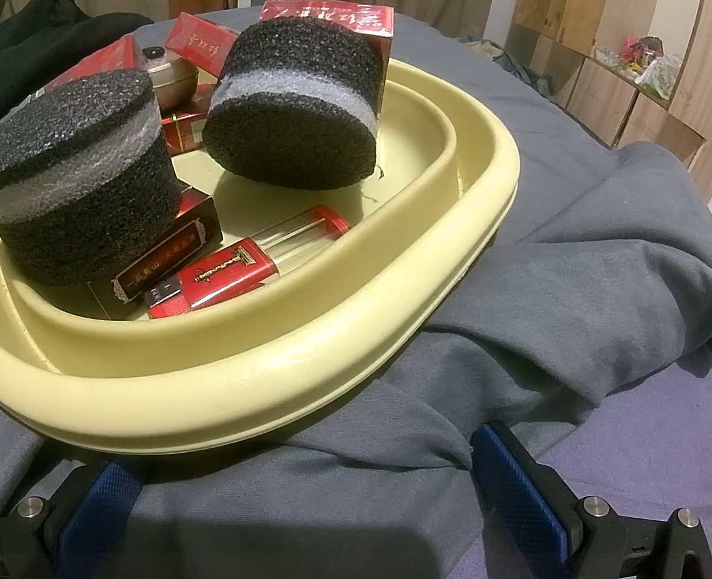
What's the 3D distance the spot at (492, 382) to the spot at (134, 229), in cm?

11.2 cm

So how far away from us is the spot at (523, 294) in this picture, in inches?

4.7 in

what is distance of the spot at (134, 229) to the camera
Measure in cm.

9.4 cm

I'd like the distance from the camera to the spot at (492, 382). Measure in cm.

10.8 cm

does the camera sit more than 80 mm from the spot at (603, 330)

yes

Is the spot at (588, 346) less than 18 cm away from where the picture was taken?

yes

